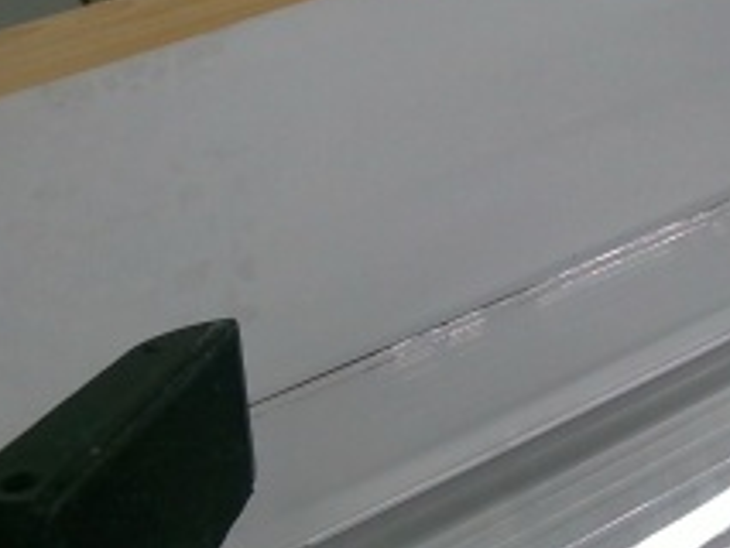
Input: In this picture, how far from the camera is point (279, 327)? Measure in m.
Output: 0.279 meters.
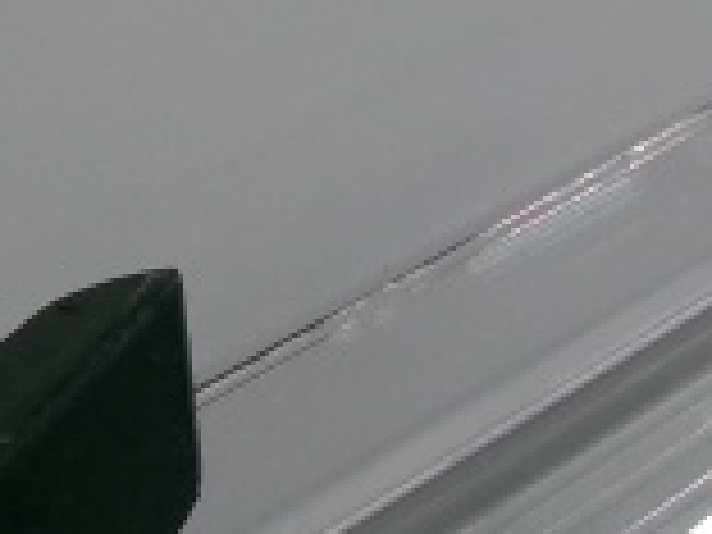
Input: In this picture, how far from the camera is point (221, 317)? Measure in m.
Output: 0.274 meters.
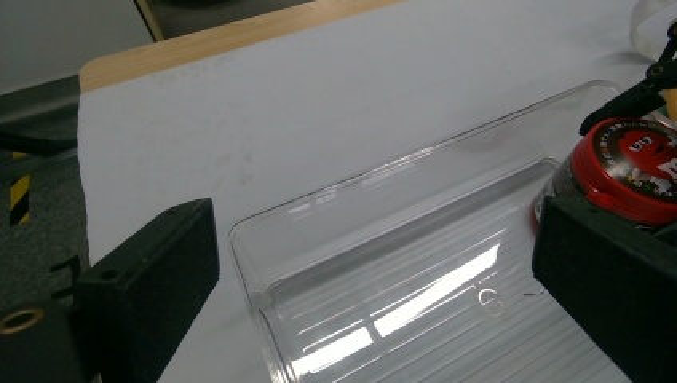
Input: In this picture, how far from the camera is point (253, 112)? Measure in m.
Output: 0.325 meters.
